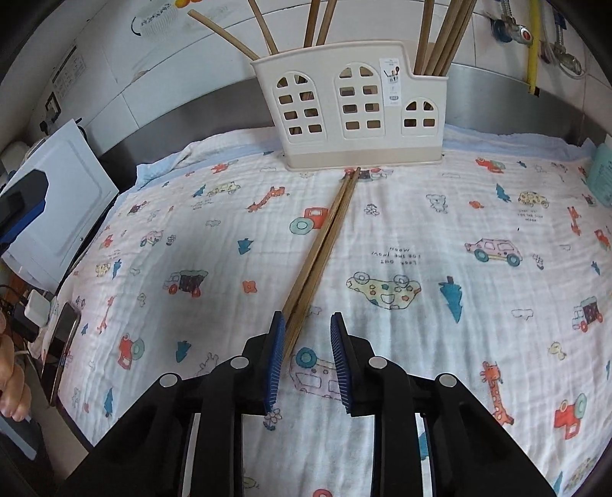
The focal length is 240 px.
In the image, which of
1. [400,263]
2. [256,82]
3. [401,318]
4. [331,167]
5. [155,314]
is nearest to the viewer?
[401,318]

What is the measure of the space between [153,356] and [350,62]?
30.6 centimetres

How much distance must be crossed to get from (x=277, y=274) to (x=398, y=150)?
18.3cm

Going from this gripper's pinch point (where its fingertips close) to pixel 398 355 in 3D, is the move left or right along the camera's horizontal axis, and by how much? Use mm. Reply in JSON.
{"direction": "right", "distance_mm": 54}

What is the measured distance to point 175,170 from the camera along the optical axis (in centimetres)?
38.0

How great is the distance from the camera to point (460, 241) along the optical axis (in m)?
0.159

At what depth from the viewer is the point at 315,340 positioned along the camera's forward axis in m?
0.142

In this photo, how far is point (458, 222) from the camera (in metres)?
0.171

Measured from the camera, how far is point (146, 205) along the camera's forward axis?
32.5cm

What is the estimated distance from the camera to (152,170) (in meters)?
0.389

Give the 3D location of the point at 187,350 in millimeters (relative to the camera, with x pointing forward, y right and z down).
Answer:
(155, -90, 69)

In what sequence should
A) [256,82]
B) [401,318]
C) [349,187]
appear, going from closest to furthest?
[401,318] < [349,187] < [256,82]

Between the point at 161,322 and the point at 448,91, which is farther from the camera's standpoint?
the point at 448,91

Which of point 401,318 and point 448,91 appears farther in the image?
point 448,91

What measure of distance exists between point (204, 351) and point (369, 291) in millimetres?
126

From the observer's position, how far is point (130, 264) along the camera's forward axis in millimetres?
238

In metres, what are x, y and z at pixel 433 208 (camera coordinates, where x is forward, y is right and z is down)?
(0.186, 0.115, -0.046)

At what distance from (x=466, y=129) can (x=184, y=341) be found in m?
0.459

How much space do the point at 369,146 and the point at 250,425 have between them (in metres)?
0.267

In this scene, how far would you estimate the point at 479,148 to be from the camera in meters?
0.232

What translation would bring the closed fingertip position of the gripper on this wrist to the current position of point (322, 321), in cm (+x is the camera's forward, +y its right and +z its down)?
(2.0, 1.0, 0.3)

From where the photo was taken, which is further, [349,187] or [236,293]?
[349,187]

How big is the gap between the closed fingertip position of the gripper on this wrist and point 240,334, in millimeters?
56

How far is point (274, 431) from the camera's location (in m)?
0.111

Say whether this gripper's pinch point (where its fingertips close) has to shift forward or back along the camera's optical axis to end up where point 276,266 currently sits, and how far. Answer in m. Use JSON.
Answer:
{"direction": "forward", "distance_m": 0.056}

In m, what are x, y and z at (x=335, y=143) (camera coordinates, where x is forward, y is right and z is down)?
(0.228, 0.032, -0.125)

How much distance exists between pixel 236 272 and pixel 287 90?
180mm
